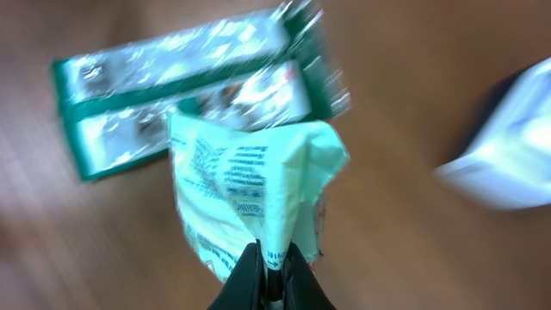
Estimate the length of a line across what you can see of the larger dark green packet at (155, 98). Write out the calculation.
Actual size ≈ 29.4 cm
Edge pixels: (63, 123), (324, 55)
Apparent size = √((324 − 63)² + (123 − 55)²) = 270 px
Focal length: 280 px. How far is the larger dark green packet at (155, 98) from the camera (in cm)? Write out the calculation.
Depth = focal length × actual size / apparent size = 280 × 29.4 / 270 = 30.5 cm
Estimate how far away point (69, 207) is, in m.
0.29
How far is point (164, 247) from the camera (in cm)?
29.1
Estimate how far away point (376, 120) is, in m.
0.32
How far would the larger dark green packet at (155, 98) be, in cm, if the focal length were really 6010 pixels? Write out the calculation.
Depth = focal length × actual size / apparent size = 6010 × 29.4 / 270 = 654.4 cm
